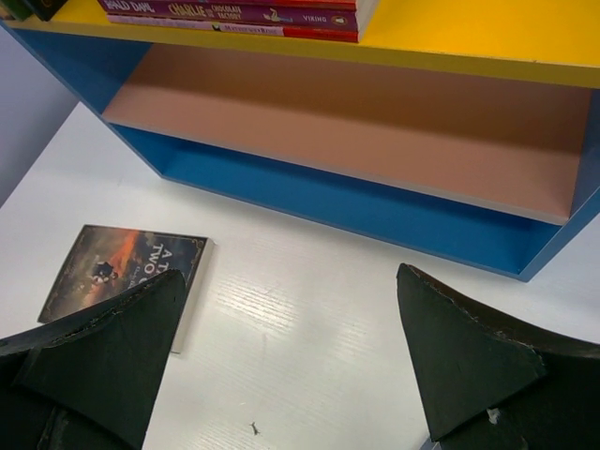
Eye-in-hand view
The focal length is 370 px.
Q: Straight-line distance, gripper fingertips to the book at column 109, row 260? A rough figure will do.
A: 430 mm
